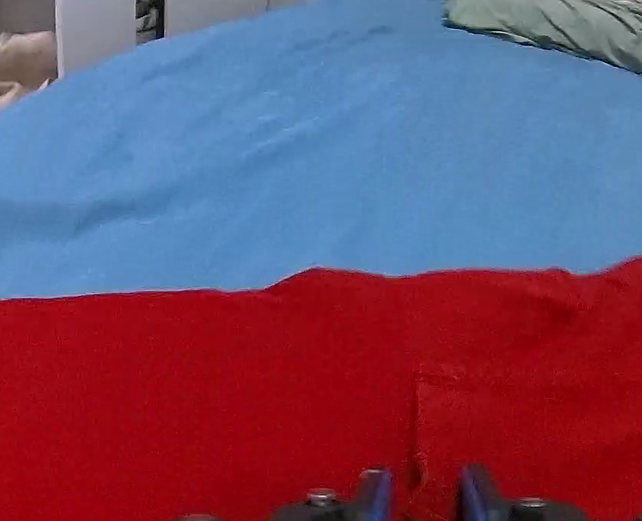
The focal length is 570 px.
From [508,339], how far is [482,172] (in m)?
0.17

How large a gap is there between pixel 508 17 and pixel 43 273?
0.98 meters

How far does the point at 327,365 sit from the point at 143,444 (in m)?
0.07

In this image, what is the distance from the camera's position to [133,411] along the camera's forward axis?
0.18 metres

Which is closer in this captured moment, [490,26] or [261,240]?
[261,240]

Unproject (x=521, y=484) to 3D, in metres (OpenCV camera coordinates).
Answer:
(0.059, 0.067, 0.154)

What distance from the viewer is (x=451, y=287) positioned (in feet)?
0.80

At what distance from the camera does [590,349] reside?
0.21 m

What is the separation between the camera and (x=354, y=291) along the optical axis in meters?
0.24

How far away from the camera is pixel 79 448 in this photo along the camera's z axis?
162mm

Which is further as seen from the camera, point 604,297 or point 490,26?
point 490,26

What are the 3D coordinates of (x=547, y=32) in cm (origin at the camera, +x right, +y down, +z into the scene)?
(39.9, -44.1, 94.4)

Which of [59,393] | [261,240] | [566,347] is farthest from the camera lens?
[261,240]

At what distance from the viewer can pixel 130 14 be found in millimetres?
863

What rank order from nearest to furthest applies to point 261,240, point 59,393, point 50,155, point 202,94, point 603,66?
point 59,393 < point 261,240 < point 50,155 < point 202,94 < point 603,66

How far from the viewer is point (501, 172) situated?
36.9cm

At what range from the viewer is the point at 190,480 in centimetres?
15.6

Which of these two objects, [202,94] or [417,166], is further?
[202,94]

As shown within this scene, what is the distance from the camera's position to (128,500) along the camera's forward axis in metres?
0.15

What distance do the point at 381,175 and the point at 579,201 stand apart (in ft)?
0.43

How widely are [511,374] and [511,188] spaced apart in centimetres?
18.2

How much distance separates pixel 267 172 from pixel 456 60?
0.45 meters

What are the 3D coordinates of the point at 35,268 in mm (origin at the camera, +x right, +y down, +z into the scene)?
(-134, -1, 243)
